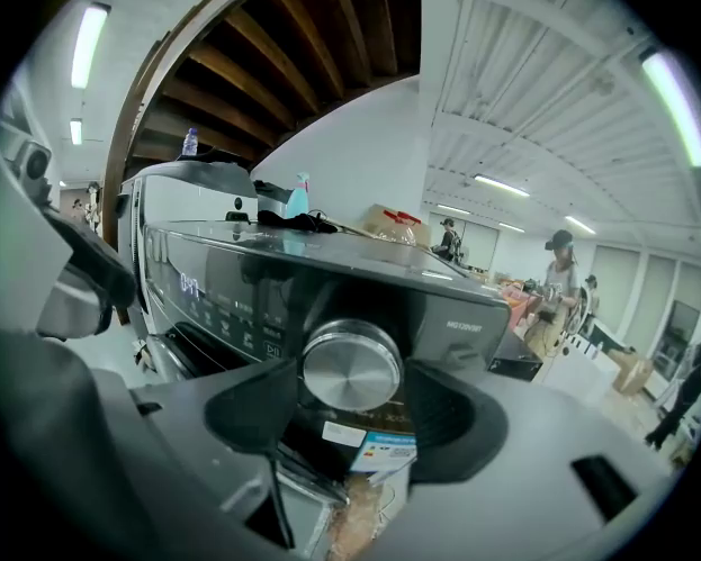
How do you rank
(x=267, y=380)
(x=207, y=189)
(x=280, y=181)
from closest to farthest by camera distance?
1. (x=267, y=380)
2. (x=207, y=189)
3. (x=280, y=181)

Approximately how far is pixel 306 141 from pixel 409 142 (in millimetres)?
975

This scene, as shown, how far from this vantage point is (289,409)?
76 millimetres

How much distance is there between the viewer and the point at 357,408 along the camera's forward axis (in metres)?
0.100

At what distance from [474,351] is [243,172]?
0.932 metres

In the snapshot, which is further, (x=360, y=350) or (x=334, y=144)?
(x=334, y=144)

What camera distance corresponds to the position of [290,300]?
112 millimetres

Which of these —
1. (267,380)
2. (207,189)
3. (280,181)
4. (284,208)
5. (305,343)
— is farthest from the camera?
(280,181)

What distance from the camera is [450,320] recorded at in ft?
0.324

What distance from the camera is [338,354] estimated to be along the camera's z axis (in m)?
0.095

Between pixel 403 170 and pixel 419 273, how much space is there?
1.685m

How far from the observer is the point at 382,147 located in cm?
129.2

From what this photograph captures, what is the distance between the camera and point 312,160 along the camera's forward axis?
4.560 ft

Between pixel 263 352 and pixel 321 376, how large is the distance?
0.059 metres

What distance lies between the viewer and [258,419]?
0.056m

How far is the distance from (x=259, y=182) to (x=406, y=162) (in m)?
1.282

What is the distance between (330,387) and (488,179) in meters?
3.841

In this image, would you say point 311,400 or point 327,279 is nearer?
point 327,279

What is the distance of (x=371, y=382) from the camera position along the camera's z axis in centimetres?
9.6

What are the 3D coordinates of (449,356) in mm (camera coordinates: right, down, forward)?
(68, 53, 103)

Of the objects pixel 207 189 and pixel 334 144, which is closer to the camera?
pixel 207 189

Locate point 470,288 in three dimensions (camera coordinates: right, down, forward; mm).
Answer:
(86, 6, 107)

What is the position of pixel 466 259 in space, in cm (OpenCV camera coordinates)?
(445.6, -79.8, 578.8)
